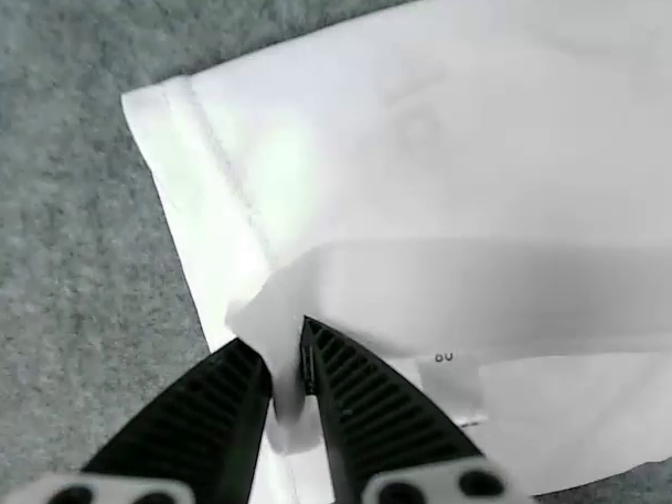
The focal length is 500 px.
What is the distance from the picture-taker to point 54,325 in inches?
6.60

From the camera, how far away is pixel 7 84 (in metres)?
0.138

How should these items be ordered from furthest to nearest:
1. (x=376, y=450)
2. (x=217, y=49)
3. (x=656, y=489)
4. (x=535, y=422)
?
(x=656, y=489) → (x=535, y=422) → (x=217, y=49) → (x=376, y=450)

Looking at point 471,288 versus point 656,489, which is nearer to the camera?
point 471,288

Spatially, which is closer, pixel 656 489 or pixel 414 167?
pixel 414 167

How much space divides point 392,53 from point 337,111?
21 mm

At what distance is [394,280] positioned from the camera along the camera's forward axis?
0.149m

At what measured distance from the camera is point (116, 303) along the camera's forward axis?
6.51 inches

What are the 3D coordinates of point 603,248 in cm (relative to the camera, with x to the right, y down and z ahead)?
(7.8, -0.1, 15.0)

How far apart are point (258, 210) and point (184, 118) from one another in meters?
0.032

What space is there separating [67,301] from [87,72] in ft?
0.245

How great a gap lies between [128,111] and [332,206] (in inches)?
2.54

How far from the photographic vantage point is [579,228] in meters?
0.148

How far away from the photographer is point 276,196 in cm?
14.1

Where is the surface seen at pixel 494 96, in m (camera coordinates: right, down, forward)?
(0.043, -0.042, 0.138)

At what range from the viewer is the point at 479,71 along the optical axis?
0.446ft

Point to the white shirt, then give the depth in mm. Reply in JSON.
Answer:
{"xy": [439, 186], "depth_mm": 144}

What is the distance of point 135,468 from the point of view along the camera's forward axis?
0.078 metres
